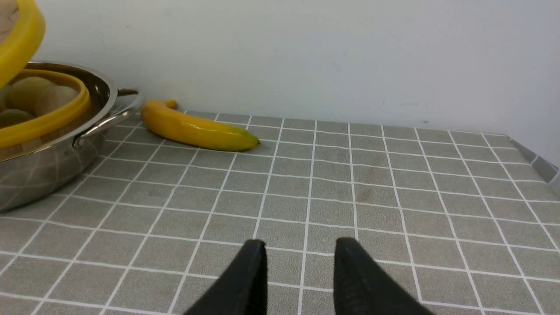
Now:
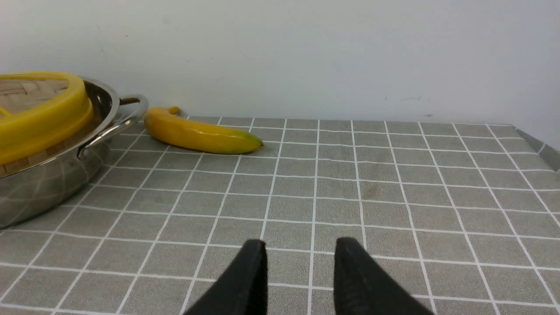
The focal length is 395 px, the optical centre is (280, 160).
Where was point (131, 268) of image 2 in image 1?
[122, 261]
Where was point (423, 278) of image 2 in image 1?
[413, 283]
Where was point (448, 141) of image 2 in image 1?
[443, 148]
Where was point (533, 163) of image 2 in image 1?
[525, 174]
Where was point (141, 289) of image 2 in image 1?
[132, 282]
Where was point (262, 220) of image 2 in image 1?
[256, 218]
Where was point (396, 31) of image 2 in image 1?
[397, 36]
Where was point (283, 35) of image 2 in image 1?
[284, 34]
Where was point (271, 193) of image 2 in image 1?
[265, 192]
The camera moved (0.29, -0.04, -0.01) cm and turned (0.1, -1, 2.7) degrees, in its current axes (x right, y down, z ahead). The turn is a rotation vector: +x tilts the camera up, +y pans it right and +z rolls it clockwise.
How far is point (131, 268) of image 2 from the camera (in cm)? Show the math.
In image 1: (122, 261)
Lens distortion: small
Corrected for the turn = (122, 261) rotated by (-0.1, 1, -2.7) degrees = (135, 268)
Parallax in x = 135 − 131 = 4 px, too small to triangulate
Estimated depth ≈ 31.4 cm
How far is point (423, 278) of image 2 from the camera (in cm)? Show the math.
In image 1: (413, 283)
Lens distortion: small
Corrected for the turn = (413, 283) rotated by (-0.1, 1, -2.7) degrees = (427, 278)
Parallax in x = 427 − 423 = 4 px, too small to triangulate
Estimated depth ≈ 30.3 cm
